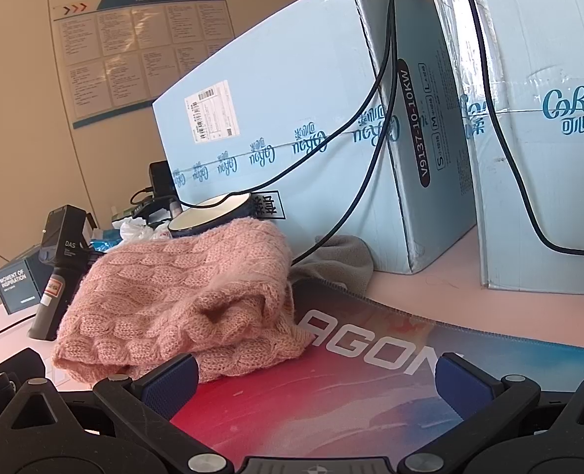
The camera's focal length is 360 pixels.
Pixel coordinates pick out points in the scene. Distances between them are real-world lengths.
how far away is point <284, 413> from point <226, 267>
Tell me briefly.
=> Looks like 121 mm.
What's the distance from my viewpoint to point <124, 6>? Tell me briefly.
=> About 1719 mm from the camera.
Which is the more distant of point <226, 267> and point <169, 193>? Tell me briefly.
=> Probably point <169, 193>.
